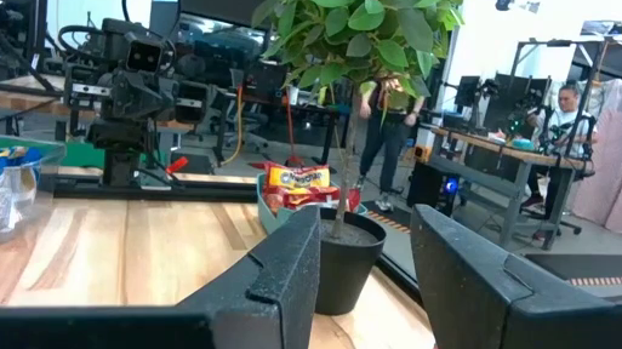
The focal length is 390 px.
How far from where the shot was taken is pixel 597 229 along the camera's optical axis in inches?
163.36

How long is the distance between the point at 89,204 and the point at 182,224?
0.488ft

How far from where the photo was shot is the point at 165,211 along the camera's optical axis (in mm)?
655

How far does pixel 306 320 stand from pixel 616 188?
16.226ft

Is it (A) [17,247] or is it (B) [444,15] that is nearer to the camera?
(B) [444,15]

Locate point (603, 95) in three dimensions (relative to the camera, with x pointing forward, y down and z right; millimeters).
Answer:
(3985, -849, 3135)

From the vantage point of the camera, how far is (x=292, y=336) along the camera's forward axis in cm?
7.1

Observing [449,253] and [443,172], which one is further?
[443,172]

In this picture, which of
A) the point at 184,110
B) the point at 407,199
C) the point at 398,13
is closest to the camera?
the point at 398,13

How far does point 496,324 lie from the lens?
0.061 meters

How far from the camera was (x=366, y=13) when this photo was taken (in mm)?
347

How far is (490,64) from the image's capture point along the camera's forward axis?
485.0 centimetres

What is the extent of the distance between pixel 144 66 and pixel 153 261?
267 mm

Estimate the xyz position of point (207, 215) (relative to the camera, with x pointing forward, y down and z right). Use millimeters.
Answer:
(670, 66, -169)

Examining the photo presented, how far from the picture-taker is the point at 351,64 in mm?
386

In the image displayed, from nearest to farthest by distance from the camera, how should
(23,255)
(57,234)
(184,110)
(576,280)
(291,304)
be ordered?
(291,304)
(23,255)
(57,234)
(184,110)
(576,280)

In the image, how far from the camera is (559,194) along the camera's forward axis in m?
3.369

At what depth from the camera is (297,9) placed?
0.395 metres

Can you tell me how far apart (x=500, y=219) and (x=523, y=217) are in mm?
340

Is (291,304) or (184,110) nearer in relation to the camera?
(291,304)

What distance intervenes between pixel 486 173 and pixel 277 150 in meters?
2.255

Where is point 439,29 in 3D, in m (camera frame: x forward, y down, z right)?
(0.394, -0.150, 0.133)

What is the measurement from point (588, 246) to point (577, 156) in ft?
3.424
